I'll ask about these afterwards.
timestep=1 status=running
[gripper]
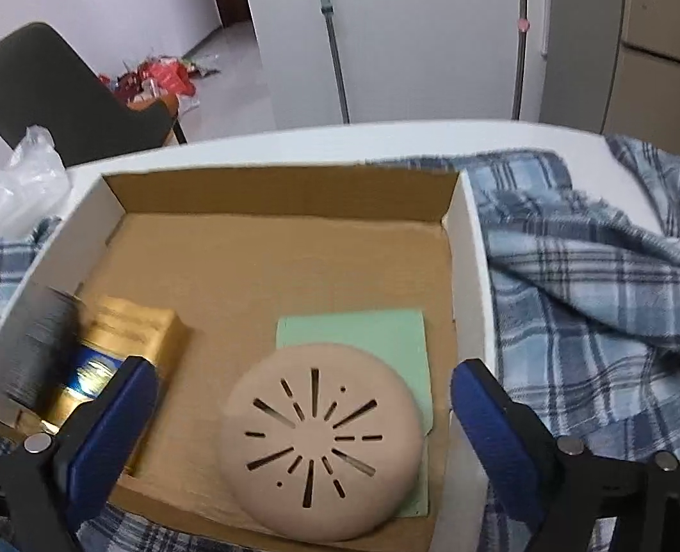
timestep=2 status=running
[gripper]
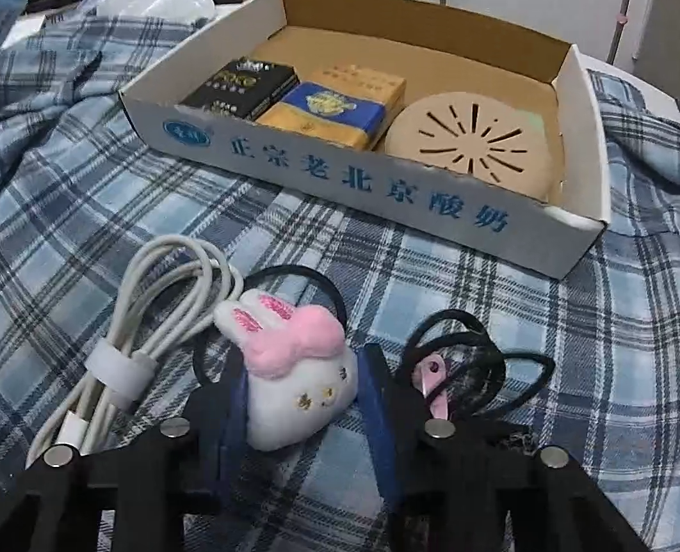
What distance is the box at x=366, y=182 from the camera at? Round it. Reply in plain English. It's about 16 cm away.
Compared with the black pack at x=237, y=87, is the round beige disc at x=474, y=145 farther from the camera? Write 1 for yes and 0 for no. 0
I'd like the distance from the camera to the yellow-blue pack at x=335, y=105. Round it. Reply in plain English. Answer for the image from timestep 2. Approximately 19 cm.
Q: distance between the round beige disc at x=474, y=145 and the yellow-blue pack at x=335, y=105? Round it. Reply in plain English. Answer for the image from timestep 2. Around 7 cm, point to point.
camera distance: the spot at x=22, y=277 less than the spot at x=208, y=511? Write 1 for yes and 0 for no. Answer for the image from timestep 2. 0
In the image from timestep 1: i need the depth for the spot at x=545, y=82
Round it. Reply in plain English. 107 cm or so.
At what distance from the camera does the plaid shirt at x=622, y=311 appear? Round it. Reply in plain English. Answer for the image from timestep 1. Roughly 16 cm from the viewpoint.
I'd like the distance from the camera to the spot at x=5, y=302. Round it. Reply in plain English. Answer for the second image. Close to 15 cm.
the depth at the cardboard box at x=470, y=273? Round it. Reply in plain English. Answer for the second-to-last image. Roughly 17 cm from the viewpoint.
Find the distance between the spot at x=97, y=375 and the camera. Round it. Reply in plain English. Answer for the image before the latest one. Its depth is about 16 cm.
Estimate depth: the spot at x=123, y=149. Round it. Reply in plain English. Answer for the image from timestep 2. It's roughly 21 cm from the lens.
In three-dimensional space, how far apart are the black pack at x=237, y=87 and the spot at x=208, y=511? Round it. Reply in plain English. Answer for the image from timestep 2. Just about 21 cm.
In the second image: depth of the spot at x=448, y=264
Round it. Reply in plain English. Somewhere near 16 cm.
